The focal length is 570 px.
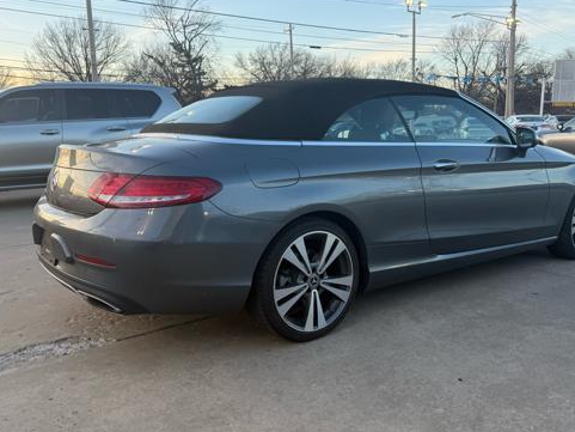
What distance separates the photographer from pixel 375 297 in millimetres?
4131

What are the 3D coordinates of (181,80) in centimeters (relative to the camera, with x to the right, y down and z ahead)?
(-1078, -1373, 5895)

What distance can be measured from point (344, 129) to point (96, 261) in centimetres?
166

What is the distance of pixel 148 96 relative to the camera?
929cm

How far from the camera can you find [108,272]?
295 centimetres

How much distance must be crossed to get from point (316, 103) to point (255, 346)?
153 centimetres

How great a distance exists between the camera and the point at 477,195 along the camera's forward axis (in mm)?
4124

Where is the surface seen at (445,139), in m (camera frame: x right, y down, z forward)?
(1.14, -0.55, 4.09)

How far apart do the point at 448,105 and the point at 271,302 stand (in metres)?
2.14

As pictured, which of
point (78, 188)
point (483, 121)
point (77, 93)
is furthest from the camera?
point (77, 93)

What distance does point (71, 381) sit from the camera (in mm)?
2970

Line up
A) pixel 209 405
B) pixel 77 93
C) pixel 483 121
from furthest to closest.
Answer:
pixel 77 93 → pixel 483 121 → pixel 209 405

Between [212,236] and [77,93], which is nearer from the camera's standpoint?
[212,236]

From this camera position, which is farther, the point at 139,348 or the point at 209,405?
the point at 139,348

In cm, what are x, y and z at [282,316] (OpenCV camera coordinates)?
(-3, 57, 321)

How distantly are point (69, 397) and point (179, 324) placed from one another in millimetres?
962

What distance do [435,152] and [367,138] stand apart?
0.57 m

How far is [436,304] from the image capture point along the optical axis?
3.98m

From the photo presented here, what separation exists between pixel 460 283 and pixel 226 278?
7.35ft

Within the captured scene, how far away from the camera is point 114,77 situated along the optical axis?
198 feet

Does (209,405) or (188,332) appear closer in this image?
(209,405)

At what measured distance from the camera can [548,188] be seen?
471 centimetres

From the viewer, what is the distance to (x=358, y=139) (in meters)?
3.63
